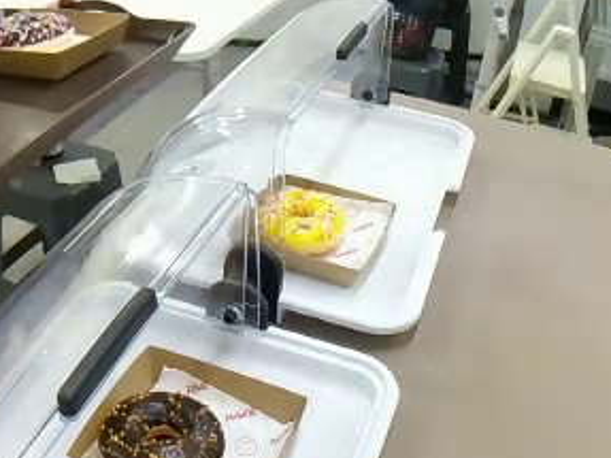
Query: What is the depth value of pixel <126, 297>?
A: 87.5 centimetres
B: 42.3 centimetres
Result: B
Query: Need depth of pixel <609, 333> from the camera.
A: 36.8 centimetres
B: 74.0 centimetres
Result: B
Query: I'd like to know the distance between pixel <609, 333> and pixel <133, 386>.
A: 73.6 centimetres
B: 47.2 centimetres
C: 30.2 centimetres
Result: B
